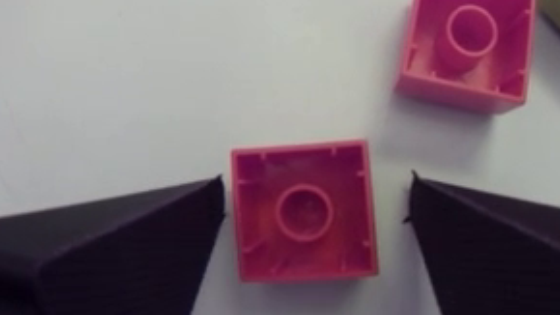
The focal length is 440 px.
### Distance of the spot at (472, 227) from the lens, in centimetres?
It's roughly 7.5 centimetres from the lens.

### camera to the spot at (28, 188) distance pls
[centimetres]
Maybe 13.7 centimetres.

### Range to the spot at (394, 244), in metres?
Roughly 0.117 metres.

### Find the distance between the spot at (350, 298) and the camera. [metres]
0.118 metres.

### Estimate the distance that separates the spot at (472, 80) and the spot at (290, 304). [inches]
Around 3.1 inches, point to point.

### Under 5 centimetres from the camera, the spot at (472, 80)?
No.

